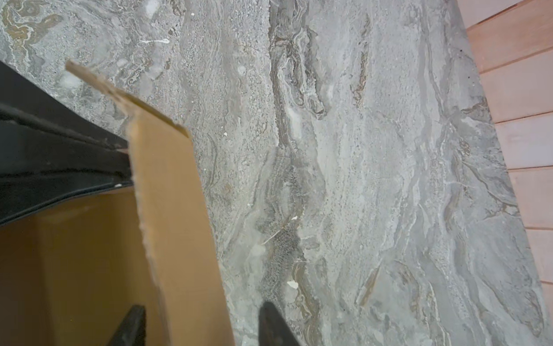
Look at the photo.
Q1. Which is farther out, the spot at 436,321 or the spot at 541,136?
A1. the spot at 541,136

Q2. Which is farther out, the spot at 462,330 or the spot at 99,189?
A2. the spot at 462,330

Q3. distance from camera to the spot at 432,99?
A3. about 46.0 centimetres

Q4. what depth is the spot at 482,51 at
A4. about 51.3 centimetres

